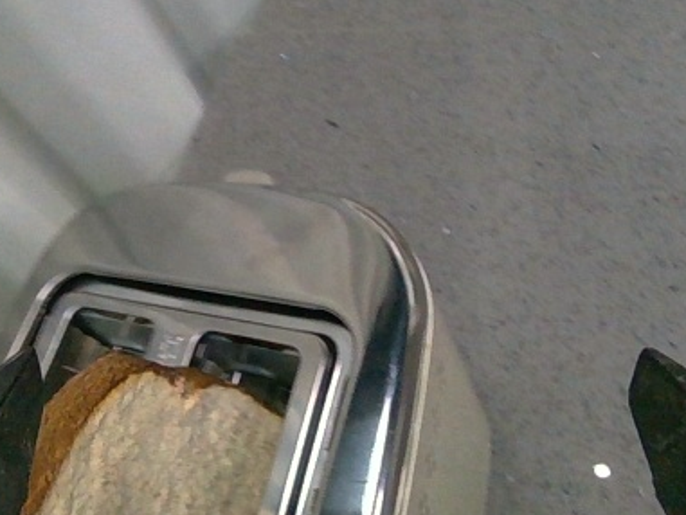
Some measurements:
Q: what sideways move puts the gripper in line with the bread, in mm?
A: 41 mm to the left or so.
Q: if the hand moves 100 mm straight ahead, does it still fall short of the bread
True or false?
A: False
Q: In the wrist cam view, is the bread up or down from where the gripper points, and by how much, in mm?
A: 98 mm down in the wrist view.
